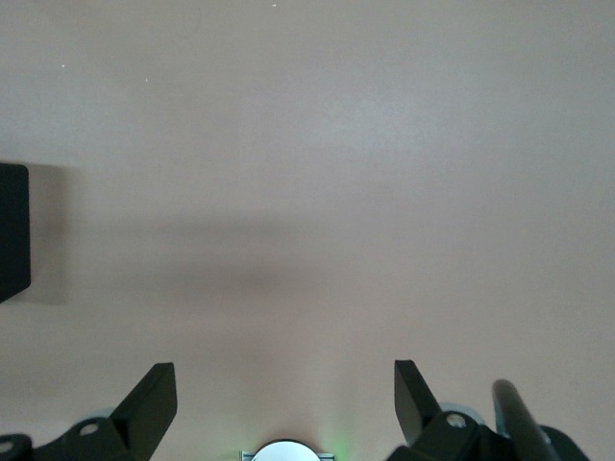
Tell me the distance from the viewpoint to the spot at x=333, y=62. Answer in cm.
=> Estimated at 60.6 cm.
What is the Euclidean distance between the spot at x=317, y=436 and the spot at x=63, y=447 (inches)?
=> Estimated: 28.7 in.
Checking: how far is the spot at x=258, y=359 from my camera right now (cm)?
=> The depth is 70.3 cm.
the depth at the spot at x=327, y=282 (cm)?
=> The spot at x=327, y=282 sits about 67.4 cm away.
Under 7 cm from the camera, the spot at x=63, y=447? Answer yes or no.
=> no
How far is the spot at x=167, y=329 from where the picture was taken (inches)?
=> Estimated at 27.3 in.
